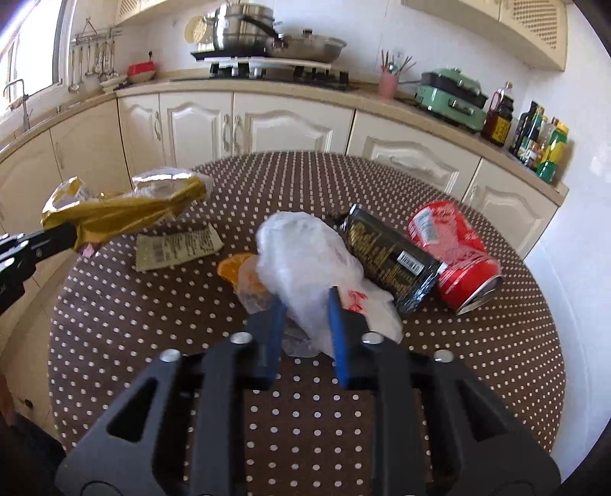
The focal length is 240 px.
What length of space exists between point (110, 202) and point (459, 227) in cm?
29.0

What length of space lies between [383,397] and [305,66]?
1049 mm

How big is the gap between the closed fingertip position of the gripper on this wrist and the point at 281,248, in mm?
33

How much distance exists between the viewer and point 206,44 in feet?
3.272

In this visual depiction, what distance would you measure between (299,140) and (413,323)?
25.86 inches

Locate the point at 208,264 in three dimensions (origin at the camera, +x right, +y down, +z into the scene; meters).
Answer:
(-0.080, 0.024, 0.178)

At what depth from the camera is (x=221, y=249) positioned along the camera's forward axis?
193mm

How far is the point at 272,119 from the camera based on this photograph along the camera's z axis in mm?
677

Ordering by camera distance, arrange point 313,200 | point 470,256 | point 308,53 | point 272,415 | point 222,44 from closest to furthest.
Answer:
1. point 272,415
2. point 470,256
3. point 313,200
4. point 308,53
5. point 222,44

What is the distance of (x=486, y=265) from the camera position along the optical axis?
0.146m

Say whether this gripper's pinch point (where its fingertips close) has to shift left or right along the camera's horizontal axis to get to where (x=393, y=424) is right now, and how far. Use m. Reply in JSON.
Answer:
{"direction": "right", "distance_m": 0.019}

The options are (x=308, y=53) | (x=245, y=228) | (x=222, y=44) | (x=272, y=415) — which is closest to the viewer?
(x=272, y=415)

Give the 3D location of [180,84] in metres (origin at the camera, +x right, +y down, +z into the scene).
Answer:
(-0.478, -0.567, 0.659)

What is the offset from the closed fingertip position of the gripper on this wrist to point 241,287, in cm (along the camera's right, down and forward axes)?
(-4.4, -0.3, 1.7)

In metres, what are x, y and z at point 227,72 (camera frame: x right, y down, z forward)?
(-0.347, -0.698, 0.793)

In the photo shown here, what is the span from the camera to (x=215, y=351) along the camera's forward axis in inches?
2.68

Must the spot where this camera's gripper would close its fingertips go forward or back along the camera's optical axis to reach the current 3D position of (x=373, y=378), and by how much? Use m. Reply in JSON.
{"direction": "back", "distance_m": 0.067}

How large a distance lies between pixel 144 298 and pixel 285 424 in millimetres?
133

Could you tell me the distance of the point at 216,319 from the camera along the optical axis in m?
0.143

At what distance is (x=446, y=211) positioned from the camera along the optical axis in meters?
0.199

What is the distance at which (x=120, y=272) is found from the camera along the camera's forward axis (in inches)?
5.90

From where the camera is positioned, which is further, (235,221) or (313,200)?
(313,200)

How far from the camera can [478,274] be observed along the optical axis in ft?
0.473

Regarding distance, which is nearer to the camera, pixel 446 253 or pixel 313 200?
pixel 446 253

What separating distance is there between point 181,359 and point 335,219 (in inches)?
7.92

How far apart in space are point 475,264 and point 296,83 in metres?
0.713

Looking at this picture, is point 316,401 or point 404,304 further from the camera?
point 404,304
